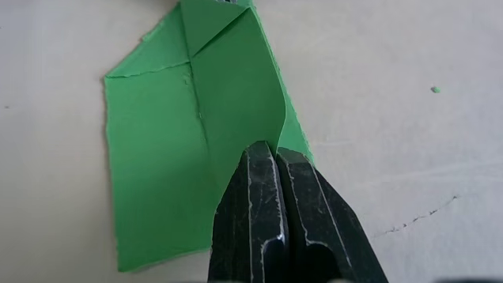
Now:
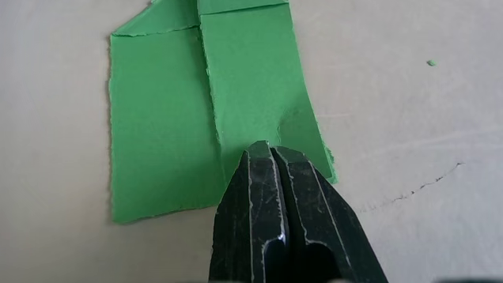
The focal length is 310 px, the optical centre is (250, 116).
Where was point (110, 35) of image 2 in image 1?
[104, 76]
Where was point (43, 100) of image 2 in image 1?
[44, 146]
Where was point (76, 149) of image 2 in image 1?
[76, 193]
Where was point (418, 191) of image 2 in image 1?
[411, 224]
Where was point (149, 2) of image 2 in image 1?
[141, 40]
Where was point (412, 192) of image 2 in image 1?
[404, 225]
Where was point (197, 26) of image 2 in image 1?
[189, 62]
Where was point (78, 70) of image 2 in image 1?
[76, 113]
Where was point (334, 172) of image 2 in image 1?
hidden
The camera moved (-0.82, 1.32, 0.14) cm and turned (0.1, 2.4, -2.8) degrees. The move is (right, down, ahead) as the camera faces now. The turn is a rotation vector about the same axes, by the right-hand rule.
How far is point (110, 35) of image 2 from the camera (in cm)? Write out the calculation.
Match in image 1: (104, 76)
Lens distortion: small
Without the rotation = (104, 76) rotated by (-0.1, -2.4, 2.8) degrees = (90, 68)
Parallax in y = 68 - 35 = 33 px
Pixels from centre = 68 - 116 = -48 px
Depth = (focal length * move down - pixels from centre * move ahead) / parallax = (310 * 1.32 - (-48) * 0.14) / 33 = (409.2 - (-6.72)) / 33 = 415.92 / 33 = 12.6 cm
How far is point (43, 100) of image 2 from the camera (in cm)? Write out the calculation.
Match in image 1: (44, 146)
Lens distortion: small
Without the rotation = (44, 146) rotated by (-0.1, -2.4, 2.8) degrees = (23, 137)
Parallax in y = 137 - 100 = 37 px
Pixels from centre = 137 - 116 = 21 px
Depth = (focal length * move down - pixels from centre * move ahead) / parallax = (310 * 1.32 - 21 * 0.14) / 37 = (409.2 - 2.94) / 37 = 406.26 / 37 = 11.0 cm
